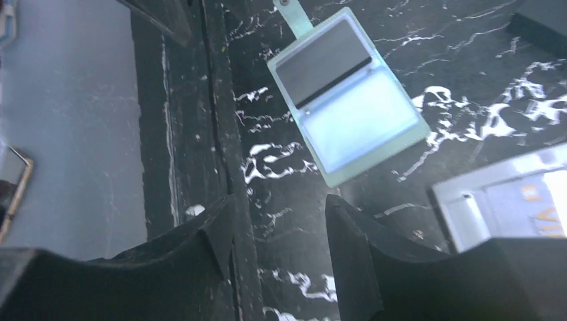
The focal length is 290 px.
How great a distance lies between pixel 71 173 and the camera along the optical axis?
0.43 meters

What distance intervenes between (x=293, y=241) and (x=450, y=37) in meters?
0.25

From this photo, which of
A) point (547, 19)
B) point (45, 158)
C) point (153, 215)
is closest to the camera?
point (547, 19)

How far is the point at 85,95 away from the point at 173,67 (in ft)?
0.54

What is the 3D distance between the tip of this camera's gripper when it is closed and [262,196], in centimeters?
17.3

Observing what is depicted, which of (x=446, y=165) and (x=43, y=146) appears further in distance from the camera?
(x=43, y=146)

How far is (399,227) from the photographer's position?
0.27 meters

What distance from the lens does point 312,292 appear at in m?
0.29

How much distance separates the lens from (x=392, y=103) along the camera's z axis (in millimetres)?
286

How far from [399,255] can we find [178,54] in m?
0.40

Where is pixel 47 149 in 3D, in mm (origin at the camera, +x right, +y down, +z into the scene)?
(-373, -22, 453)

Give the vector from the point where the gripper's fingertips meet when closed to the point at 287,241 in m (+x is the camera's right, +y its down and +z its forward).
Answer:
(0.012, 0.064, 0.155)

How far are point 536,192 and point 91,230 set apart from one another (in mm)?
508

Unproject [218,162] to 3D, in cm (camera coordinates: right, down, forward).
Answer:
(-7.9, -0.2, 34.7)

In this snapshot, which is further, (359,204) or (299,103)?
(299,103)

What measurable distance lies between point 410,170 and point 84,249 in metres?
0.43

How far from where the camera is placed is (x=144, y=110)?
1.296 ft

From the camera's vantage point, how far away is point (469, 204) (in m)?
0.25

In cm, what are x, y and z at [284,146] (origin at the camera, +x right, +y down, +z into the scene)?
(0.1, -1.9, 31.9)

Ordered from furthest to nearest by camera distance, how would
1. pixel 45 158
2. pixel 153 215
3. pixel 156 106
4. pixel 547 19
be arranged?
1. pixel 45 158
2. pixel 156 106
3. pixel 153 215
4. pixel 547 19

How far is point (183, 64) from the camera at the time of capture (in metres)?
0.39

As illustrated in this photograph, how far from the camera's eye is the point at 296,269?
0.30 metres

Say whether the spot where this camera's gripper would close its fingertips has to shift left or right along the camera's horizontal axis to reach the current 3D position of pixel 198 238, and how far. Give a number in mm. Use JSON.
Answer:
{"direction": "left", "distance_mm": 18}

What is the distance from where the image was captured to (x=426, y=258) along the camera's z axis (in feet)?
0.21

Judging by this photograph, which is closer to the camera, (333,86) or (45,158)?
(333,86)

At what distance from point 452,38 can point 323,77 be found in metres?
0.13

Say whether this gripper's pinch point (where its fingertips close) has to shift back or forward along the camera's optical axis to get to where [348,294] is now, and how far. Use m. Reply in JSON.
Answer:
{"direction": "back", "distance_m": 0.048}
